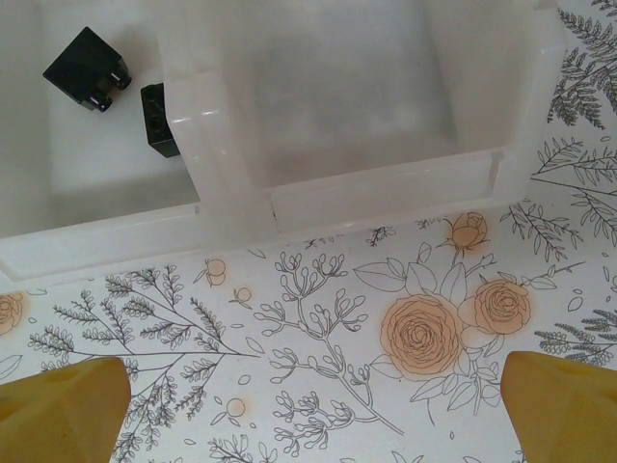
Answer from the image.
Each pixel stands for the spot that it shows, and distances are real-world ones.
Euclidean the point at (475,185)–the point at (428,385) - 96 mm.
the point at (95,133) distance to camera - 208 mm.
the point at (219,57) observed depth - 126 mm.
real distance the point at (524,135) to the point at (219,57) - 113 mm.
